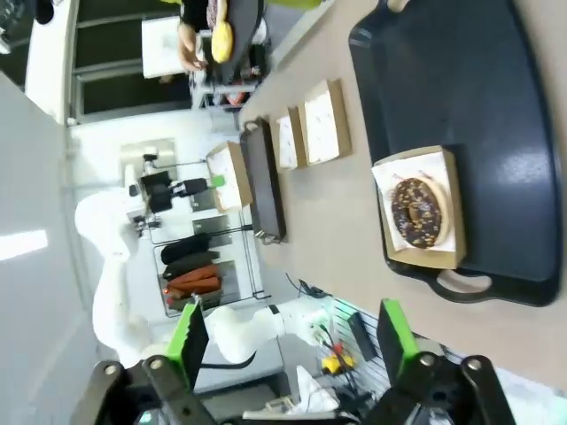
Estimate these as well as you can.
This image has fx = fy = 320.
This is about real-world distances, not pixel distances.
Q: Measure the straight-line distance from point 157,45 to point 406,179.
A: 357 cm
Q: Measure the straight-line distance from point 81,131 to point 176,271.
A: 243 cm
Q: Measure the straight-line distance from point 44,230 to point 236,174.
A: 321 cm
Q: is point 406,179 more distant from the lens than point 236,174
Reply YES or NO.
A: NO
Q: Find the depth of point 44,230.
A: About 273 cm.
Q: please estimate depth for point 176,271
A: 404 cm or so.
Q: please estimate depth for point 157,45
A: Approximately 301 cm.
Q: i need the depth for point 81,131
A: Maybe 381 cm.
